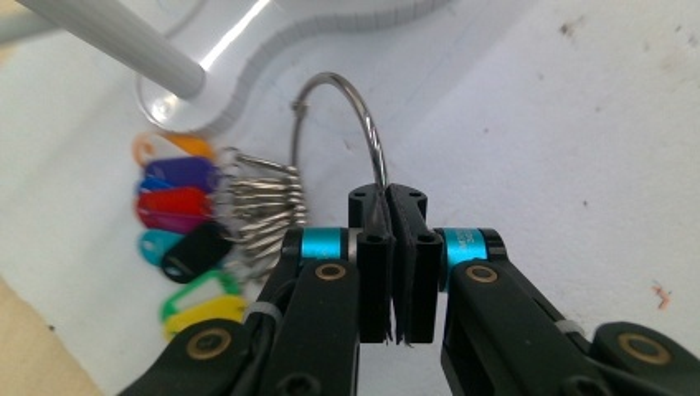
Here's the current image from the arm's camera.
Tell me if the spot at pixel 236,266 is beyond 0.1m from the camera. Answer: yep
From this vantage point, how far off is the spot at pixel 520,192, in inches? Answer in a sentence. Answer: The estimated depth of the spot at pixel 520,192 from the camera is 7.0in.
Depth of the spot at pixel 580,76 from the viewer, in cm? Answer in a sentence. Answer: The camera is separated from the spot at pixel 580,76 by 17.8cm.
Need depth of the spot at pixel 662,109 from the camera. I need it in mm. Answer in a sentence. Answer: The distance between the lens and the spot at pixel 662,109 is 173mm.
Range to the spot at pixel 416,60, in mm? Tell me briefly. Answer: The spot at pixel 416,60 sits 187mm from the camera.
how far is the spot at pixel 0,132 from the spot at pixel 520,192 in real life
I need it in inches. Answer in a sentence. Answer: A string stretched from the spot at pixel 520,192 to the spot at pixel 0,132 would measure 11.6in.
